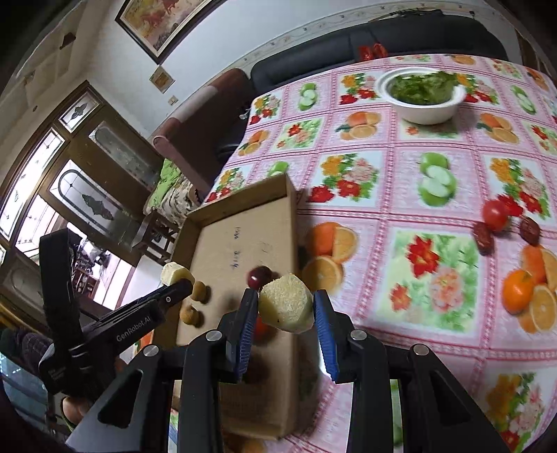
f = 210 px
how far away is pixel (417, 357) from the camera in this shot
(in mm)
61 millimeters
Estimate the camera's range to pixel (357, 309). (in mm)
181 millimeters
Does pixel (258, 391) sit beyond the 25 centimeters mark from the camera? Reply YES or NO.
NO
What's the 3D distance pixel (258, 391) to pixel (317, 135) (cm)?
39.2 centimeters
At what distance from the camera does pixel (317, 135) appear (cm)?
35.1 centimeters
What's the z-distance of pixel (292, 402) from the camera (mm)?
135 millimeters
